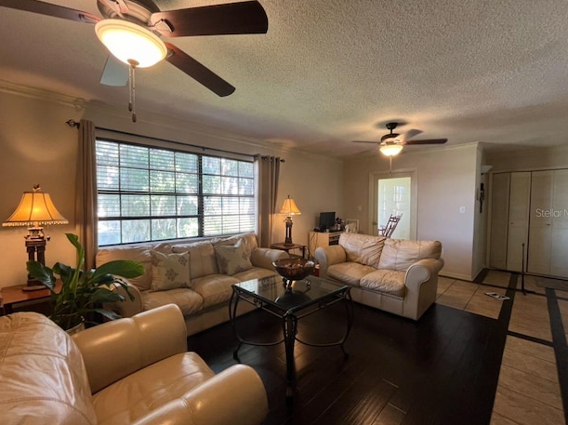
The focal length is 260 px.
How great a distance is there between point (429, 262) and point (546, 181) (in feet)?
12.1

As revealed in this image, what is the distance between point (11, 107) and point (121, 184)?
1086mm

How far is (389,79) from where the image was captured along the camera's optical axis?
2.13m

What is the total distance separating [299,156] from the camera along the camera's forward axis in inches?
202

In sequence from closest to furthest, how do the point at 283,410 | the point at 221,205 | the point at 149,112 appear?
the point at 283,410, the point at 149,112, the point at 221,205

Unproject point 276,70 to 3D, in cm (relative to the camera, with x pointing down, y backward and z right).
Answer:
(-113, -204, -6)

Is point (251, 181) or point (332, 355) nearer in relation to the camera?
point (332, 355)

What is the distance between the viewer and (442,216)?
4.69 m

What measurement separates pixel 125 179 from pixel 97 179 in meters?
0.31

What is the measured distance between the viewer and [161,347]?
1.53 m

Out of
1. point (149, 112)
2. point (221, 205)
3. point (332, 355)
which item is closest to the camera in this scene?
point (332, 355)

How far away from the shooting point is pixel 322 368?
82.3 inches

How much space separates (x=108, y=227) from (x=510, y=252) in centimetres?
687

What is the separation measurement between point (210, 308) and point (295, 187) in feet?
9.69

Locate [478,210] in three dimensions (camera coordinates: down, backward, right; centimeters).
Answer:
(-3, -454, 348)

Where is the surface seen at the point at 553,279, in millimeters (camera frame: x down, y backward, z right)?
(1191, -4499, 4796)

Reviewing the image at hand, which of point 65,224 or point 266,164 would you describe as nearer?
point 65,224

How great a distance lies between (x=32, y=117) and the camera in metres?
2.46

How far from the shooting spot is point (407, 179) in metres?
5.27

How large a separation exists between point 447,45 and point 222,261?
2934 millimetres

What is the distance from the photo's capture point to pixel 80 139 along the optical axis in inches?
103

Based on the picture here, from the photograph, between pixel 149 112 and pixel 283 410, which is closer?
pixel 283 410

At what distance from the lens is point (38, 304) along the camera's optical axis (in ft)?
7.79
